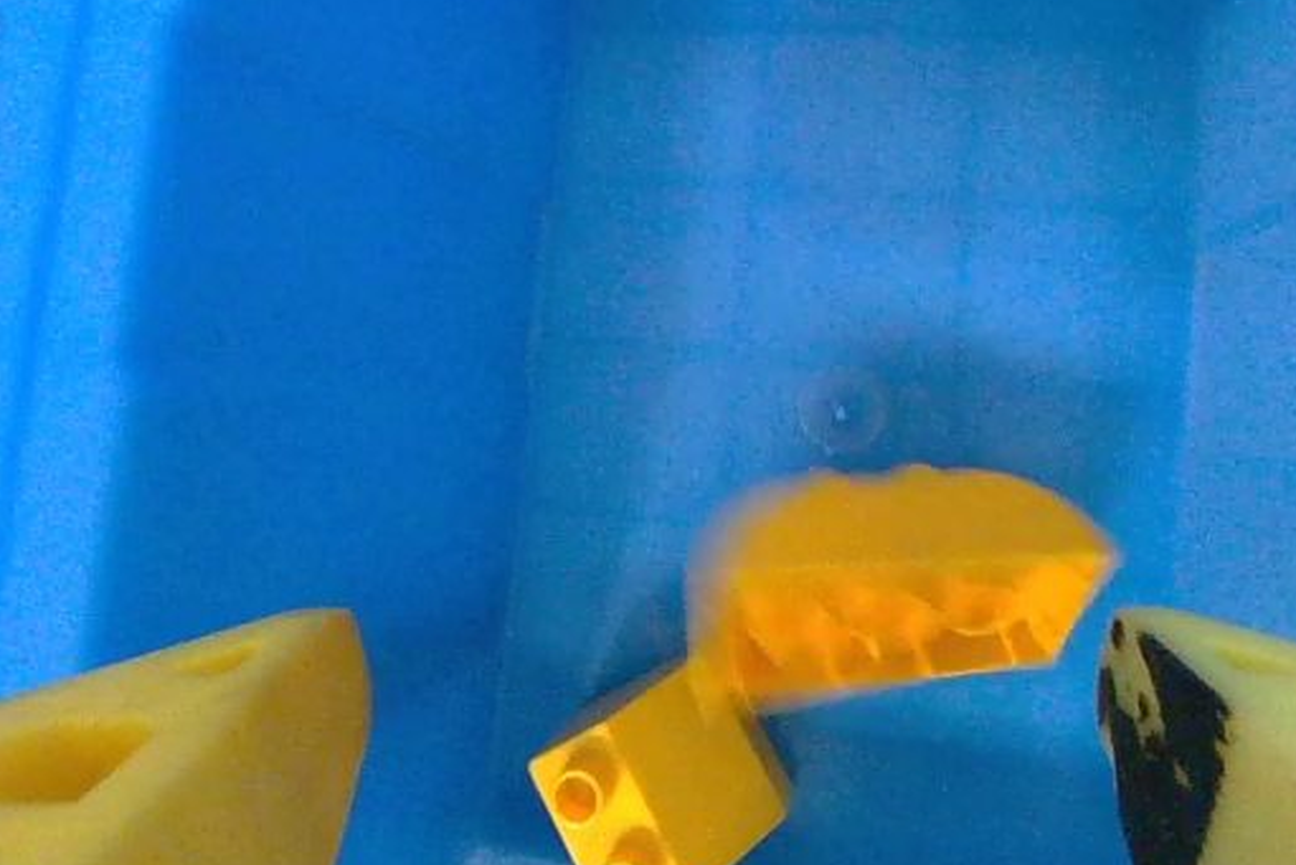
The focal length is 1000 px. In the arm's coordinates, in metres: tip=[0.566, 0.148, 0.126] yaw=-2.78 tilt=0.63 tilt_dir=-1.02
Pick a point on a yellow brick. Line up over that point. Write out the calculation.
Yellow brick: pixel (663, 792)
Going straight down, the gripper lands at: (780, 585)
Offset right in the image ≈ -0.023 m
Offset up in the image ≈ -0.037 m
Image right, in the arm's axes = (cos(yaw), sin(yaw)) = (cos(-2.78), sin(-2.78)) = (-0.935, -0.354)
Image up, in the arm's axes = (-sin(yaw), cos(yaw)) = (0.354, -0.935)
Move = offset right · image right + offset up · image up = -0.023 · (-0.935, -0.354) + (-0.037) · (0.354, -0.935) = (0.008, 0.043) m
Target = tip + move = (0.566, 0.148) + (0.008, 0.043) = (0.574, 0.191) m
Length of the move = √(0.008² + 0.043²) = 0.044 m
Already lined up (within 0.02 m)? 0.044 ≥ 0.02, so no
